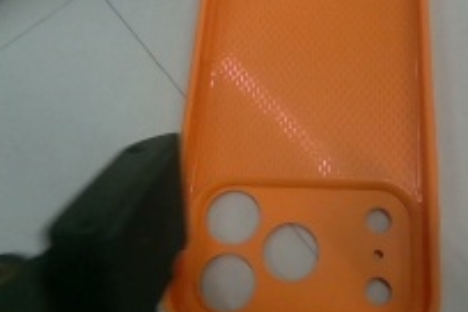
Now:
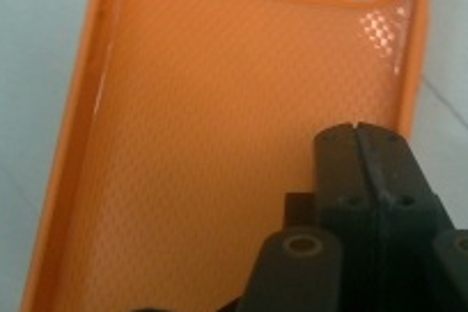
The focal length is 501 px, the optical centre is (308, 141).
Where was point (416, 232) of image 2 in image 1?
on the gripper
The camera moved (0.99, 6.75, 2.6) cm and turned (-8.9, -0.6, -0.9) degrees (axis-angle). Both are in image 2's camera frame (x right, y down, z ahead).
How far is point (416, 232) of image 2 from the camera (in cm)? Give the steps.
Same point in image 1: it moves with the camera, so can't triangulate
Depth ~ 7.3 cm
